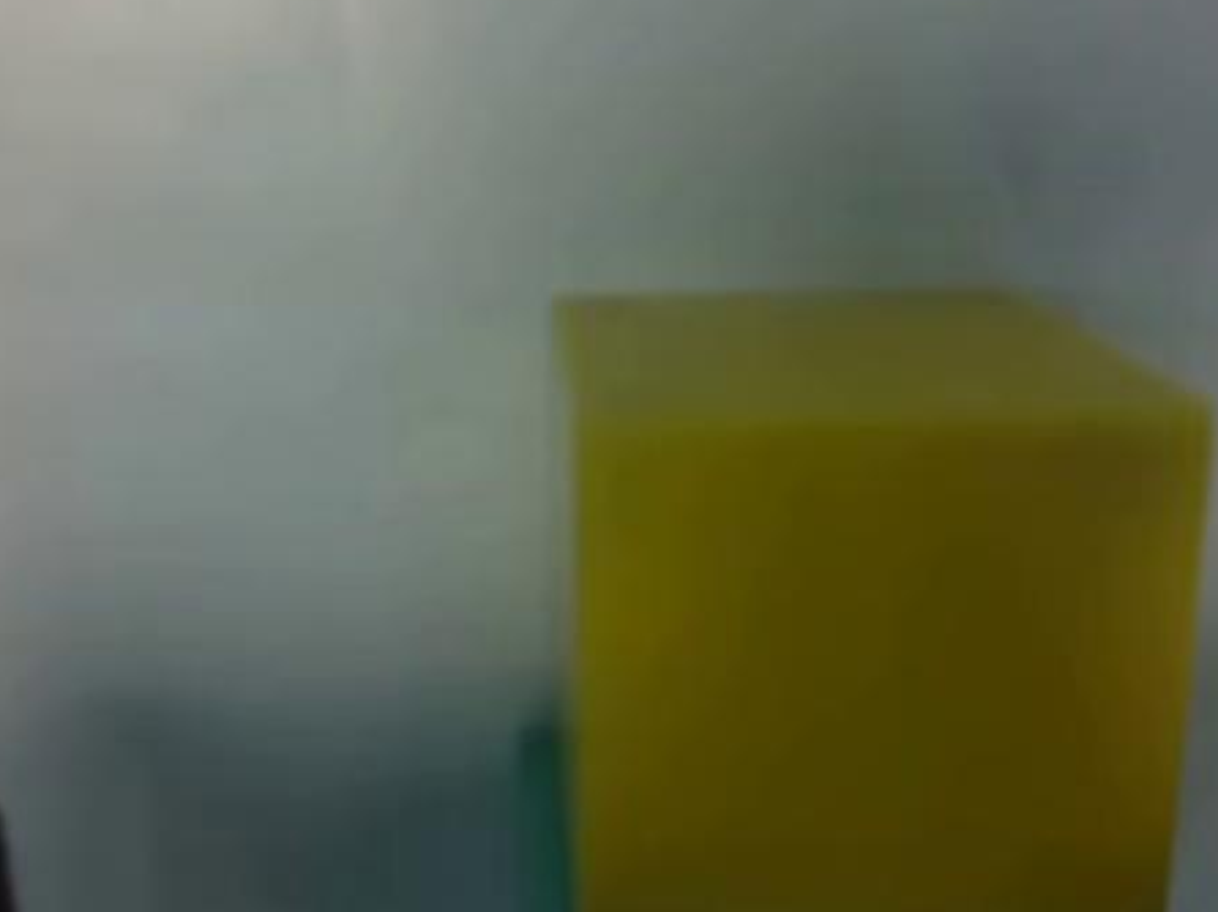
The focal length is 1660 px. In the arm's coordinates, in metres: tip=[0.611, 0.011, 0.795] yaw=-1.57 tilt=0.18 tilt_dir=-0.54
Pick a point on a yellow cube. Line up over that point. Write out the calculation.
Yellow cube: at (867, 629)
Going straight down, the gripper lands at: (591, 853)
Gap right in the image ≈ 0.015 m
Gap up in the image ≈ 0.021 m
Image right, in the arm's axes = (cos(yaw), sin(yaw)) = (cos(-1.57), sin(-1.57)) = (0.001, -1.000)
Image up, in the arm's axes = (-sin(yaw), cos(yaw)) = (1.000, 0.001)
Move = gap right × image right + gap up × image up = 0.015 × (0.001, -1.000) + 0.021 × (1.000, 0.001) = (0.021, -0.015) m
New position = tip + move = (0.611, 0.011) + (0.021, -0.015) = (0.632, -0.004) m
Length of the move = √(0.021² + (-0.015)²) = 0.026 m
Lined up before the move (within 0.02 m)? 0.026 ≥ 0.02, so no
